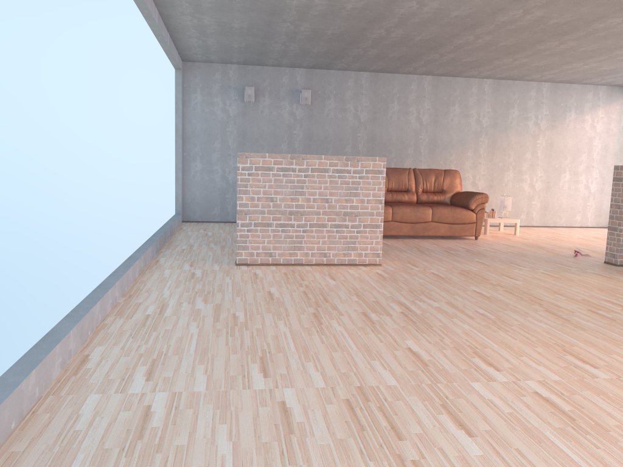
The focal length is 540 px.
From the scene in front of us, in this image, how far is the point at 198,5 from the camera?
5.24 m

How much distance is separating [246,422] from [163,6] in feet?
15.1

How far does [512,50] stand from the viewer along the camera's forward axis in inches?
268

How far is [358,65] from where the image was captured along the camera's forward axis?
8163mm

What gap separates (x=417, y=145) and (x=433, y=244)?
8.45 ft

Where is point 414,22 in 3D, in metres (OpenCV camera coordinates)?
(1.07, -2.20, 5.61)

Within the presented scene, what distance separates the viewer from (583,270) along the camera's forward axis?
5.40 metres

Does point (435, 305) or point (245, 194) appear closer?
point (435, 305)

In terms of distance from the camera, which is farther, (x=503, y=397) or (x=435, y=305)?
(x=435, y=305)

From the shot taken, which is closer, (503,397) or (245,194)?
(503,397)

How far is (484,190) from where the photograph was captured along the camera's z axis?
30.3 ft

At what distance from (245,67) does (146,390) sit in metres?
6.93

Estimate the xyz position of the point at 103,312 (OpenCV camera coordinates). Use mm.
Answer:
(-1259, 481, 3268)

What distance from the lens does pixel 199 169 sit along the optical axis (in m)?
8.48

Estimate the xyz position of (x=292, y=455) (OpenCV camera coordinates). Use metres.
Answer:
(-0.06, 0.74, 1.80)

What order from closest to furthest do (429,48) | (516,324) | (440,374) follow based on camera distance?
(440,374) < (516,324) < (429,48)

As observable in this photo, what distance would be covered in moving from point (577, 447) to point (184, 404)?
1471 millimetres

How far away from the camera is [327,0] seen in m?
4.98

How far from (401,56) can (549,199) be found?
402cm

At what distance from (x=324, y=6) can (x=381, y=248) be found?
2.39 meters

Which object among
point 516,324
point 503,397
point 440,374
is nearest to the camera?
point 503,397

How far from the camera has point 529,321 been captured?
11.4 ft

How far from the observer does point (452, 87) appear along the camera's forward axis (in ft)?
29.2
